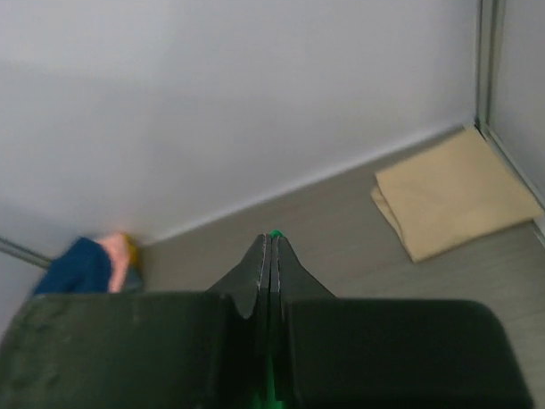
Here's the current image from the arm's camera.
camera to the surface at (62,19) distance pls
20.5 in
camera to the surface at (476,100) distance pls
28.8 in
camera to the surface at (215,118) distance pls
27.4 in
